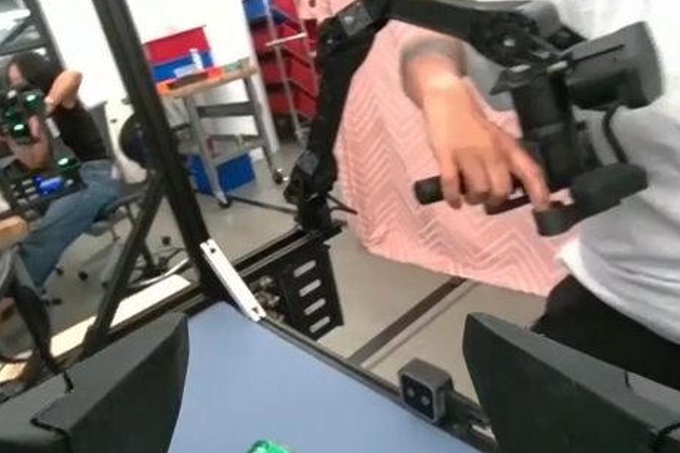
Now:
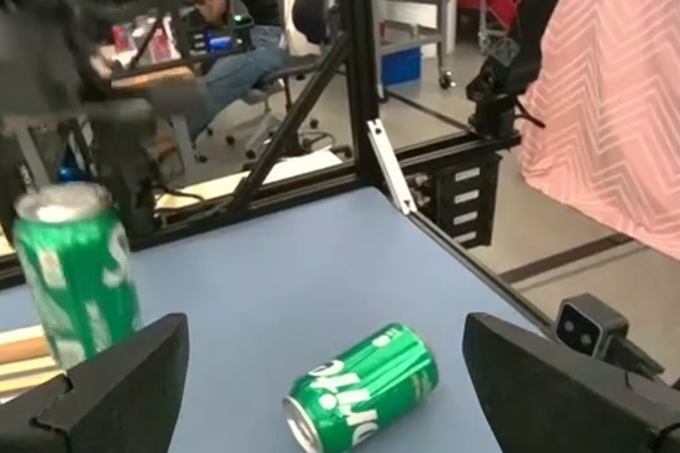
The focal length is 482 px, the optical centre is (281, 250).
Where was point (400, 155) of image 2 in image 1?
[241, 264]
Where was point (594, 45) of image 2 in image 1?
[385, 131]
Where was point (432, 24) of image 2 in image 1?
[254, 131]
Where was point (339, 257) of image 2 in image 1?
[201, 382]
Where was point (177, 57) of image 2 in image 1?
[5, 208]
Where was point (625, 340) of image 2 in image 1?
[454, 392]
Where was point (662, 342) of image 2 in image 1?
hidden
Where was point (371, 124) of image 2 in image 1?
[205, 245]
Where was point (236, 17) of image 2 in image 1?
[61, 160]
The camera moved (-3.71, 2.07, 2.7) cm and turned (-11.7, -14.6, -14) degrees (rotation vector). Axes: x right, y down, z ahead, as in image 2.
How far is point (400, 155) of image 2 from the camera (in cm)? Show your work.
In image 1: (241, 264)
Lens distortion: small
With the camera's turn undone = (241, 264) rotated by (11.7, 14.6, 14) degrees = (374, 170)
Parallax in x = 374 − 400 = -26 px
Pixels from centre = 374 − 281 = 93 px
Depth = (focal length × move right − pixels from centre × move ahead) / parallax = (482 × (-3.71) − 93 × 2.7) / (-26) = (-1788.22 − 251.1) / (-26) = -2039.32 / (-26) = 78.4 cm
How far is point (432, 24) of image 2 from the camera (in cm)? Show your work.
In image 1: (254, 131)
Lens distortion: small
With the camera's turn undone = (254, 131) rotated by (11.7, 14.6, 14) degrees = (426, 27)
Parallax in x = 426 − 432 = -6 px, too small to triangulate
Depth by eye ≈ 248.8 cm
